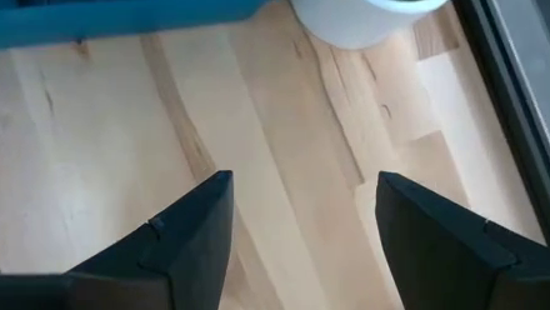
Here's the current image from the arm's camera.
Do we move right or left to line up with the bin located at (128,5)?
Left
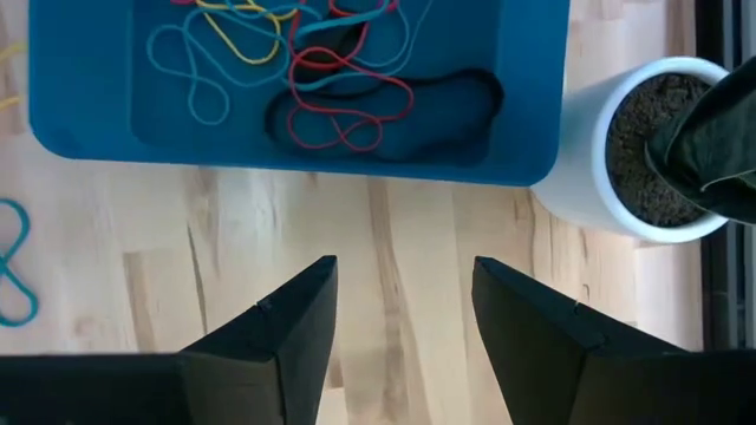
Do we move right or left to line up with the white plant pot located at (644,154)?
Right
